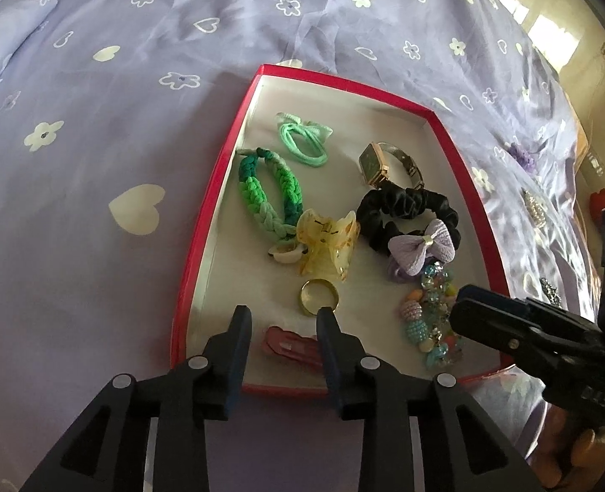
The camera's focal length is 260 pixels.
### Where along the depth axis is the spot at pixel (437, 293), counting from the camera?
The spot at pixel (437, 293) sits about 15.2 centimeters away.

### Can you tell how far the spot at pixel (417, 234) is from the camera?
It's roughly 15.7 centimeters from the lens.

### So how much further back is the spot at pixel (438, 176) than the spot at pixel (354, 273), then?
Around 7.7 centimeters deeper.

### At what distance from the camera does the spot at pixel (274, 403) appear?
10.4 centimeters.

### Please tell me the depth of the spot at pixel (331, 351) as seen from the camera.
Roughly 8.7 centimeters from the viewpoint.

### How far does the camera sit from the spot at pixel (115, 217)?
The spot at pixel (115, 217) sits about 12.4 centimeters away.

